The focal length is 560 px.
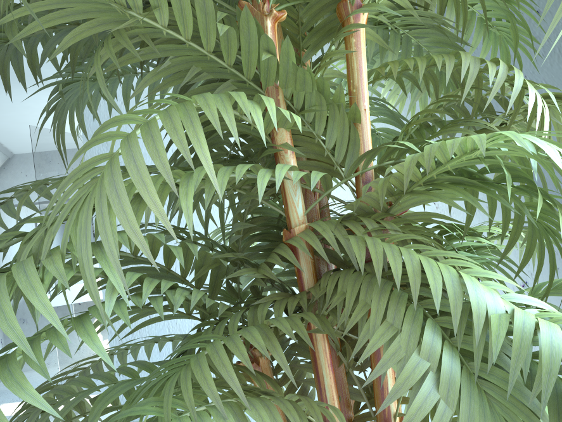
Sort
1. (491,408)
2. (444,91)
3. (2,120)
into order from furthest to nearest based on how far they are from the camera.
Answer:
1. (2,120)
2. (444,91)
3. (491,408)

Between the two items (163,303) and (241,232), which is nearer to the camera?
(241,232)

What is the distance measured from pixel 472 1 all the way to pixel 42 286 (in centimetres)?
70

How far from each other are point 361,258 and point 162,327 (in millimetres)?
1253

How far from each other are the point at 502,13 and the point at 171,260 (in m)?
0.61

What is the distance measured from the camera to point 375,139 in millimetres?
964

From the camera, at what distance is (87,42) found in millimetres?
746

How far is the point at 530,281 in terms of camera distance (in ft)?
6.36

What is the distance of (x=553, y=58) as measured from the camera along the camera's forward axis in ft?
4.93

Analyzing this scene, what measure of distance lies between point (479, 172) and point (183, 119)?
0.34 m

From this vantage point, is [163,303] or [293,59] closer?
[293,59]

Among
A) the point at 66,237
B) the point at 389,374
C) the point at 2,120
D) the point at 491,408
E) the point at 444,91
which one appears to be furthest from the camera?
the point at 2,120

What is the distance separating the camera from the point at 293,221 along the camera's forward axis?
637mm

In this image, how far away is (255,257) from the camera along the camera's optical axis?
0.81 meters

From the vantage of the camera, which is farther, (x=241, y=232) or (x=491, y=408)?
(x=241, y=232)

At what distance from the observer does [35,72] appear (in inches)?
28.5

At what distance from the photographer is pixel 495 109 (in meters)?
1.83

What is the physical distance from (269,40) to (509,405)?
1.29 ft

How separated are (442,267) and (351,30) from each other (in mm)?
317

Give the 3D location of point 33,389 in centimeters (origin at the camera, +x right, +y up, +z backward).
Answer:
(-18, -13, -41)

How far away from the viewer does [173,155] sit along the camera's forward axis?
0.87m

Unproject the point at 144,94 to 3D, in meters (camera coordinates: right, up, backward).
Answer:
(-0.42, 0.36, -1.72)

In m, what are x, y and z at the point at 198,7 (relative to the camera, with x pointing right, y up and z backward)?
(-0.08, 0.20, -0.55)
